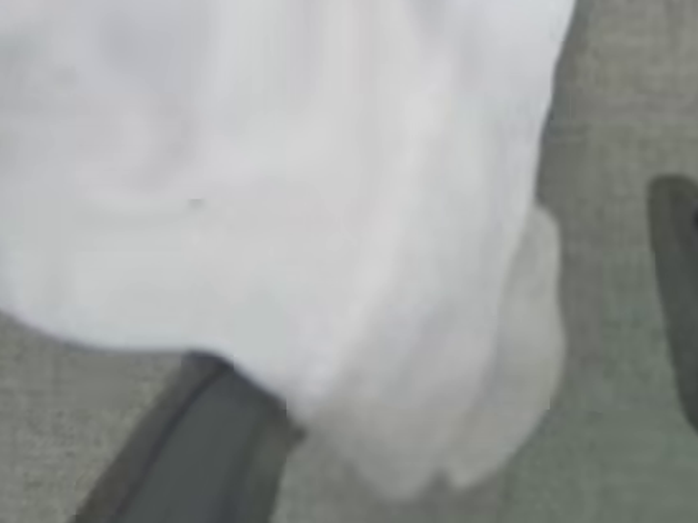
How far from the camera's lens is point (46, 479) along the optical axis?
0.140 meters

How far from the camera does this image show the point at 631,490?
0.425 ft

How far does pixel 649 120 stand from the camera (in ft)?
0.397

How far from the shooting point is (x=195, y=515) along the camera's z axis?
75 millimetres

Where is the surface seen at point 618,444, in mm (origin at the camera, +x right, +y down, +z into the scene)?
(43, 30, 128)

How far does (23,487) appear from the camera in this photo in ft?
0.461

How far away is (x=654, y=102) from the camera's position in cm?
12.1

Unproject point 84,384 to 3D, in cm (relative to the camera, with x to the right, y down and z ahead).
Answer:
(-4.1, 1.9, 13.9)

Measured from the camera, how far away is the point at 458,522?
13.6cm

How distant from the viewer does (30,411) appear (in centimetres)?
14.0

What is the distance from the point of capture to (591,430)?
128 millimetres

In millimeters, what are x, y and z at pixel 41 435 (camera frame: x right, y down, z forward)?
(-47, 27, 140)
